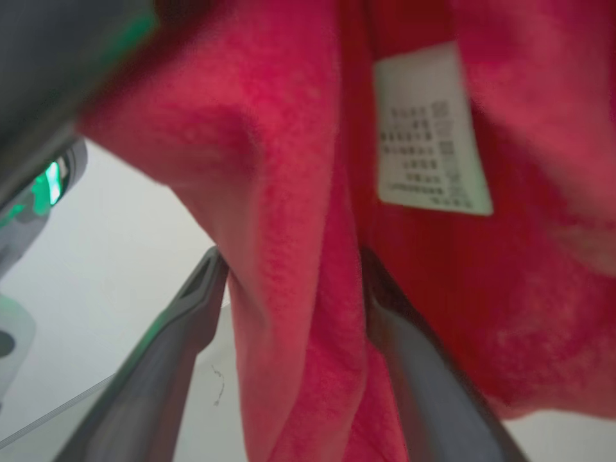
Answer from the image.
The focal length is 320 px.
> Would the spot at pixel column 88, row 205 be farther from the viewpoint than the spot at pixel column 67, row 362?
nope
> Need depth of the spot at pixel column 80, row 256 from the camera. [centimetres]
Looks like 50.7 cm.
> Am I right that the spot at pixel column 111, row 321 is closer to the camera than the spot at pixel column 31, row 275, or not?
nope
